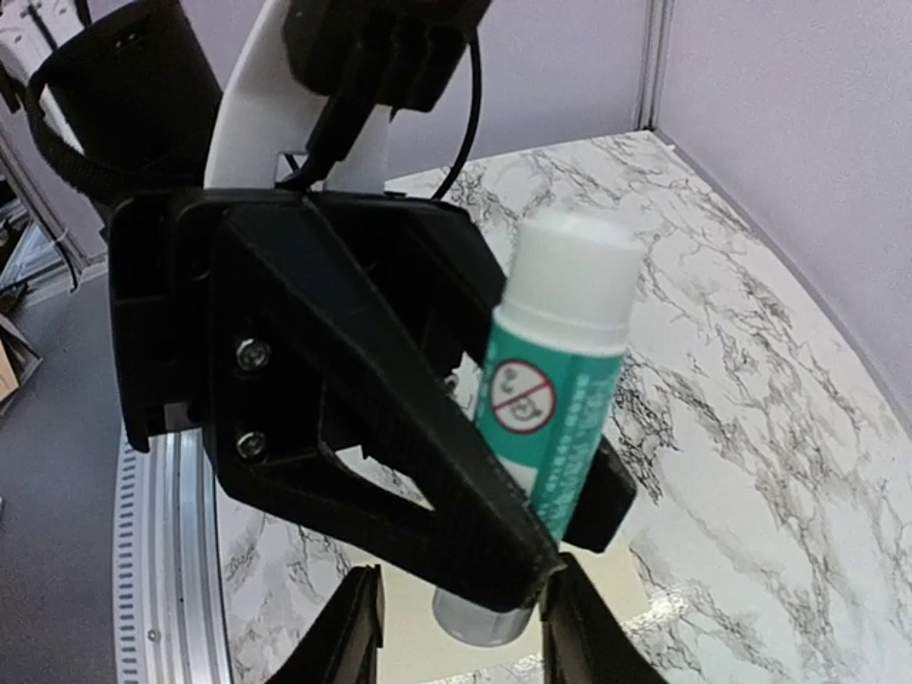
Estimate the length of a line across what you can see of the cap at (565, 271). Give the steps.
Actual size ~ 1.6 cm
Endpoints: (515, 259), (635, 289)
Size in pixels = sqrt((635 - 515)**2 + (289 - 259)**2) = 124 px
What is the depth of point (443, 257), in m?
0.107
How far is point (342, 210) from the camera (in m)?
0.107
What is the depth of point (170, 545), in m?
0.389
